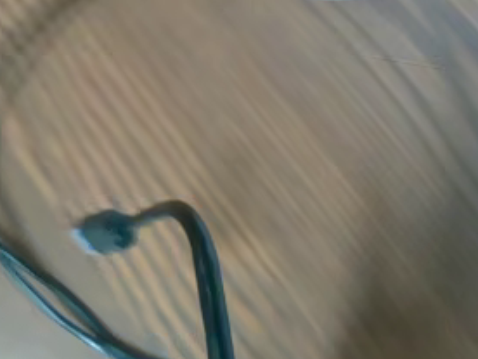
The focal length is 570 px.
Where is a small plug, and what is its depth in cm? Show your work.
Location: (106, 229)
Opposite edges: (75, 237), (133, 227)
Apparent size = √((133 - 75)² + (237 - 227)²) = 59 px
True size ≈ 3.1 cm
Depth = focal length × true size / apparent size = 570 × 3.1 / 59 = 29.9 cm
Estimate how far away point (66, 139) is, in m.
0.310
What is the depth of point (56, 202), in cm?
30.0
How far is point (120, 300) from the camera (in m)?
0.289
